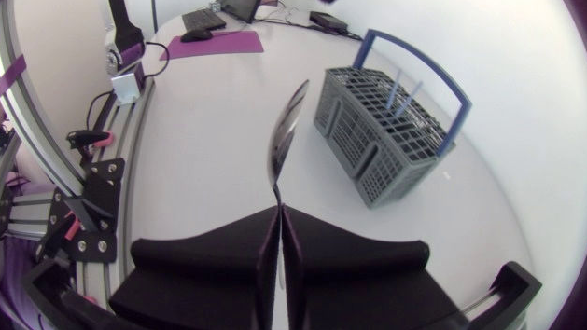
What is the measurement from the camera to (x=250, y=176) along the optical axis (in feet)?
1.049

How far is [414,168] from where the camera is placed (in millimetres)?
226

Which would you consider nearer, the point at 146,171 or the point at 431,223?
the point at 146,171

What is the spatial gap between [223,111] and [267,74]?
19.2 cm

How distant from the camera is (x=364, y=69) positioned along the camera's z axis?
14.33 inches

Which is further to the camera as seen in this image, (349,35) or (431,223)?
(349,35)

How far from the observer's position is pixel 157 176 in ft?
0.942

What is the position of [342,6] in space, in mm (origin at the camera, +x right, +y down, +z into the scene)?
(299, -921, 969)

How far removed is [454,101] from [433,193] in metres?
0.443

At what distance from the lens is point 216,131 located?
366 mm

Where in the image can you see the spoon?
[287, 130]

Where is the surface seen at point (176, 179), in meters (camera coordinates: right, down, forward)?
(-0.179, 0.024, 0.292)

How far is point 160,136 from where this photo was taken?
13.27 inches

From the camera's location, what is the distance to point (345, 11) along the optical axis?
3.139ft

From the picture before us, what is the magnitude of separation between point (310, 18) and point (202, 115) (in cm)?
102.8

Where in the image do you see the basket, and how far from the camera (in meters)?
[385,141], 0.250 meters

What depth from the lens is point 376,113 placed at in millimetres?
274

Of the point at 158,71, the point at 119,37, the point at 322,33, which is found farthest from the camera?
the point at 322,33

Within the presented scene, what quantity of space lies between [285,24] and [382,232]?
1000mm
